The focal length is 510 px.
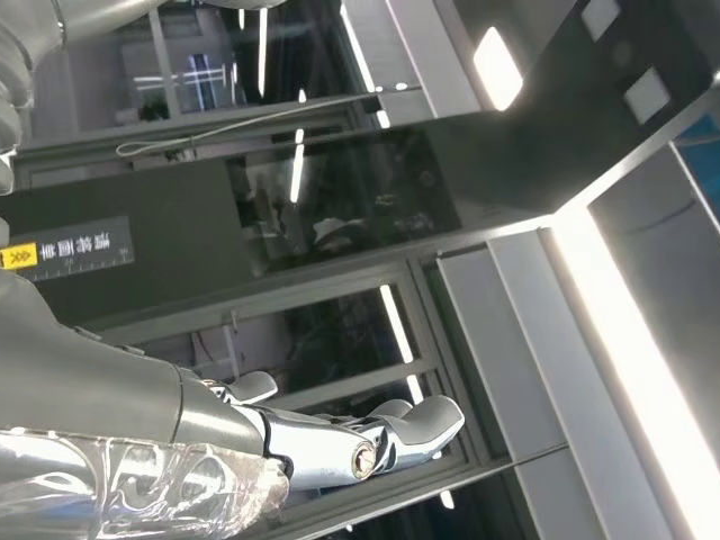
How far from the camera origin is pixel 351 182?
1.829 feet

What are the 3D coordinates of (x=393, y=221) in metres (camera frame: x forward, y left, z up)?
(0.551, -0.035, 0.054)

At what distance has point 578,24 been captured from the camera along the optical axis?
0.48 metres

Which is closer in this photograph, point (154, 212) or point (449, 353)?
point (154, 212)

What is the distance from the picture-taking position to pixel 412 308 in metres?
3.33

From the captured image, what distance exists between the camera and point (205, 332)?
3.26 meters

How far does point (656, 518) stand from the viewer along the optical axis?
2.62 meters

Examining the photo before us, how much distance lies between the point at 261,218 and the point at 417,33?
339.9 cm

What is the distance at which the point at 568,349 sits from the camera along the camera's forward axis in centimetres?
291.1

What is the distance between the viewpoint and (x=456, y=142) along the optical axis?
59.6 centimetres

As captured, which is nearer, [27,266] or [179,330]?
[27,266]

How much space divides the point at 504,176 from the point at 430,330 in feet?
9.06

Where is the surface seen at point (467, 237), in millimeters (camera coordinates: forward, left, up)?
(572, -120, 36)

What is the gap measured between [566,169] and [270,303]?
2883 mm

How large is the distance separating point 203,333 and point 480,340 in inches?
70.27

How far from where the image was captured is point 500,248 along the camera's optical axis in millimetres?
3118

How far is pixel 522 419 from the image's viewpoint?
2937 millimetres

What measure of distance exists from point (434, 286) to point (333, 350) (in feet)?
2.62

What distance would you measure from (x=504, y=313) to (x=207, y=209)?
9.431 ft

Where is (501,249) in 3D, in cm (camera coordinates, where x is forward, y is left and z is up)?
(311.4, -86.1, 12.8)

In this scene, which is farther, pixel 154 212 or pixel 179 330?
pixel 179 330
